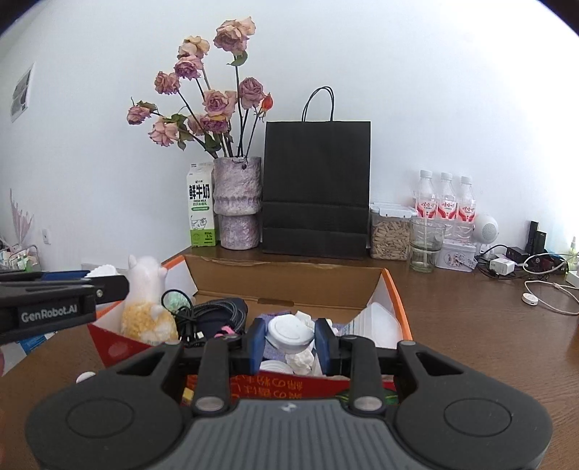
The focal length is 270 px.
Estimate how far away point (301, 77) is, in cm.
61.5
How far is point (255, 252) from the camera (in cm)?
68.9
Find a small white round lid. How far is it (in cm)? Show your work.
Location: (290, 331)
Edges: (276, 349), (300, 319)
Size in the image = √((300 - 276)² + (349 - 319)²) = 38 px
Physical size ≈ 2.0 cm
Distance from the camera = focal length · physical size / size in the image = 270 · 2.0 / 38 = 14.2 cm
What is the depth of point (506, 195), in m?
0.586
